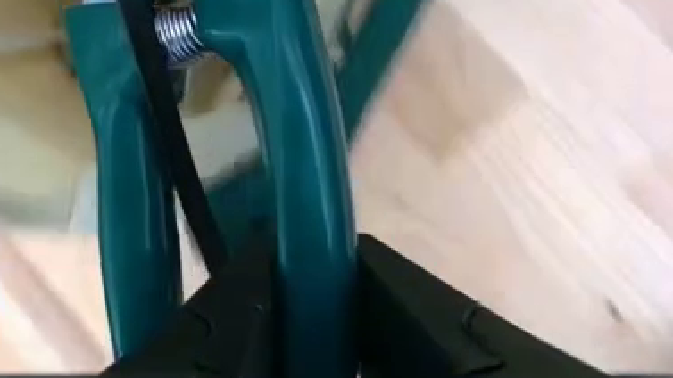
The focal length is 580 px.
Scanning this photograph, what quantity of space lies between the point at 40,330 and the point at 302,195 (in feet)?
0.871

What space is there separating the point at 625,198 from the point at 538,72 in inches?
2.38

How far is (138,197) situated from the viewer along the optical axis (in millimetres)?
101

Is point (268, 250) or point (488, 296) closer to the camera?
point (268, 250)

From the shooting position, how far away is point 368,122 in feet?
0.828

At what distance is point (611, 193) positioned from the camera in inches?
9.72

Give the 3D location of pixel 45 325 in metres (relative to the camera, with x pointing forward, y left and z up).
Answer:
(0.290, 0.154, -0.073)

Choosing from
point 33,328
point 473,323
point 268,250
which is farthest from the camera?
point 33,328

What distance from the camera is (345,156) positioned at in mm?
91

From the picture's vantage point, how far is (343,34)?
0.798 ft

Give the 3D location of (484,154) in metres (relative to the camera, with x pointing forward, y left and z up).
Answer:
(0.249, -0.060, 0.015)

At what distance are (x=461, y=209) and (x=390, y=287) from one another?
0.580 ft

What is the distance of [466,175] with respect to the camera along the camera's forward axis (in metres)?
0.252

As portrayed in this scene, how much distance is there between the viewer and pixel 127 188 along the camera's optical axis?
0.330 ft

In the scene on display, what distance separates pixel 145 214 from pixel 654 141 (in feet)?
0.690

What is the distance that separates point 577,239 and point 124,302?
0.202 metres

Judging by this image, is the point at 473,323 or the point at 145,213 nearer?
the point at 473,323

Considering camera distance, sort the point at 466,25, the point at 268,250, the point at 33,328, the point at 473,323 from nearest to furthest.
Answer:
1. the point at 473,323
2. the point at 268,250
3. the point at 466,25
4. the point at 33,328

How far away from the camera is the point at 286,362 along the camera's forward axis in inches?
3.37

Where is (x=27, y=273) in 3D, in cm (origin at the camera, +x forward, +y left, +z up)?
(28.6, 16.2, -4.5)

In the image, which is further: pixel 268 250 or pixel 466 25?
pixel 466 25

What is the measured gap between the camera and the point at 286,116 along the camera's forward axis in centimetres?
8.8

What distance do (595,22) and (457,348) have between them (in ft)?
0.677
